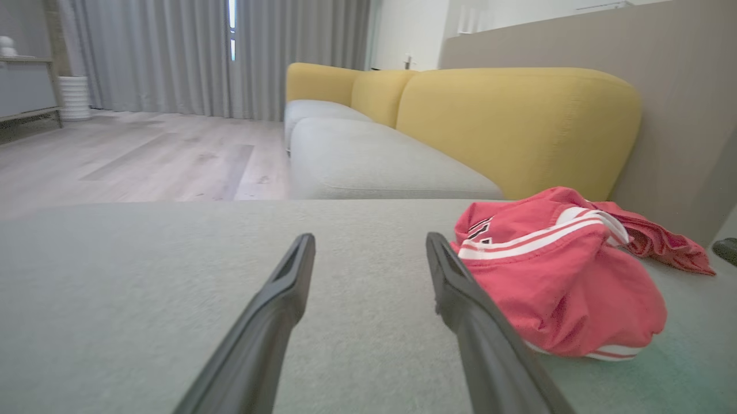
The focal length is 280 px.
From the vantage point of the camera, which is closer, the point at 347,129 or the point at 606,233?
the point at 606,233

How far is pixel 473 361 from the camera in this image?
0.068 metres

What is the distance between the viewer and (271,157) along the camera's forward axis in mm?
1991

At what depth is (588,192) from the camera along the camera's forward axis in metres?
0.793

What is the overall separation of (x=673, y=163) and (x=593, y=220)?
81.4 cm

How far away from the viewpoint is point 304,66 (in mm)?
2618

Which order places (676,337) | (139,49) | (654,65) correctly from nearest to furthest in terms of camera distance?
1. (676,337)
2. (654,65)
3. (139,49)

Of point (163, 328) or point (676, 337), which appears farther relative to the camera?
point (676, 337)

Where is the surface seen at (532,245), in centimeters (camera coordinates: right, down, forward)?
(12.5, 2.0, 21.3)

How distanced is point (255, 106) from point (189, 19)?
1039mm

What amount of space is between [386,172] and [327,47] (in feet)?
10.708

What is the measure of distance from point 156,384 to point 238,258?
129 millimetres

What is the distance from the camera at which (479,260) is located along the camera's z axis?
0.724 feet

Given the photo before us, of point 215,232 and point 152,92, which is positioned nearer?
point 215,232

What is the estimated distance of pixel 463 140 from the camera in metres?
1.067

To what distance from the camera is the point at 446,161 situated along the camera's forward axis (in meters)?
0.925

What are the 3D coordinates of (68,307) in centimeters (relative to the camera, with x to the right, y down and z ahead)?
(-23.0, 6.7, 20.2)

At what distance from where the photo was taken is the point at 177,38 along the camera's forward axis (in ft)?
9.427

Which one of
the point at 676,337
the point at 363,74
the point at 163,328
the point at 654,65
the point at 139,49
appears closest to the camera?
the point at 163,328

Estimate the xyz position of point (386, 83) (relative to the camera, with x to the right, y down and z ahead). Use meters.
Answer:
(0.114, -0.908, 1.861)

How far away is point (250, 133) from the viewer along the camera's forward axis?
2645 millimetres

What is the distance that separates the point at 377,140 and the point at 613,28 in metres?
0.828

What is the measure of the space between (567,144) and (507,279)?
27.31 inches
